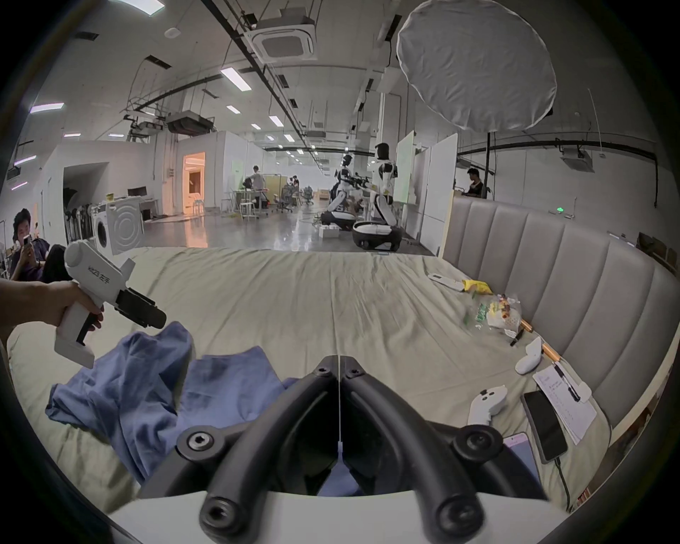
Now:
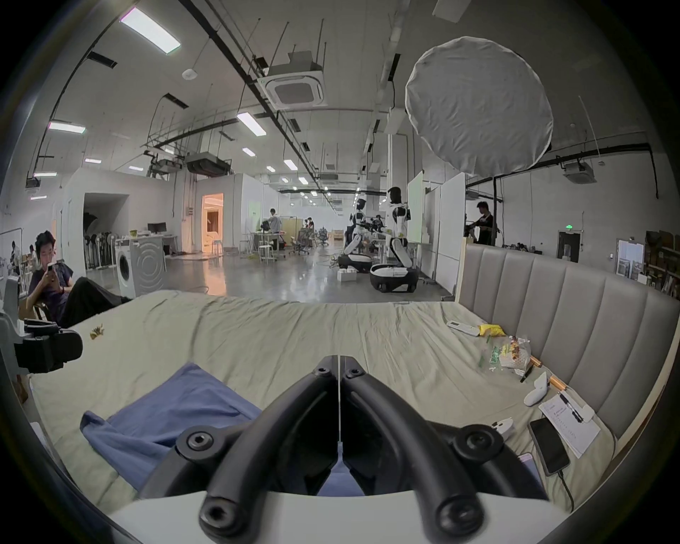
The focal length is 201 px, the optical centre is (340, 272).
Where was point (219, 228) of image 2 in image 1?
[201, 188]
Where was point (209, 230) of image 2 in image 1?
[191, 191]
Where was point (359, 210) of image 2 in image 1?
[345, 167]
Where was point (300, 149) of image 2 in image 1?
[287, 106]
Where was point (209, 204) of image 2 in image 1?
[191, 164]
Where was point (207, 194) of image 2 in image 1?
[189, 154]
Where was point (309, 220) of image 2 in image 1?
[294, 178]
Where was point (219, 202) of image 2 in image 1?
[201, 162]
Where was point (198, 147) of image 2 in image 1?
[179, 107]
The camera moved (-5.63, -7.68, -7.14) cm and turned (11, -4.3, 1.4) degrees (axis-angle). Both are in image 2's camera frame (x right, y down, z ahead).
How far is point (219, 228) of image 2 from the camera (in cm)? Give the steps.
In image 1: (201, 188)
Lens distortion: too large to triangulate
Estimated depth ≈ 673.0 cm
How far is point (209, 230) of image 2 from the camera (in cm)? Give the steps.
In image 1: (191, 191)
Lens distortion: too large to triangulate
Estimated depth ≈ 668.2 cm
